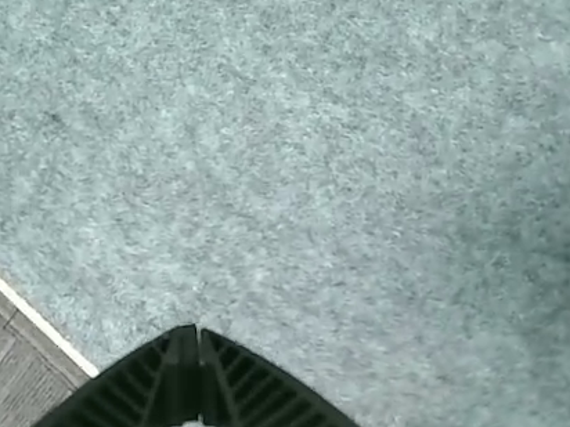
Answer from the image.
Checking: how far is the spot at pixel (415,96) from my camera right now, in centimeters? 25.5 centimeters.
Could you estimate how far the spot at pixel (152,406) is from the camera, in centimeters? 10.4 centimeters.
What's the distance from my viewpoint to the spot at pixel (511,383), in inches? 9.8 inches.
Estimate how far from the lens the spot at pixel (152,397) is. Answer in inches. 4.1 inches.
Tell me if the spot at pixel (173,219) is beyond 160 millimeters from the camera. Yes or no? Yes.
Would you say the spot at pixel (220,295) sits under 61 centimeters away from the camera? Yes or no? Yes.
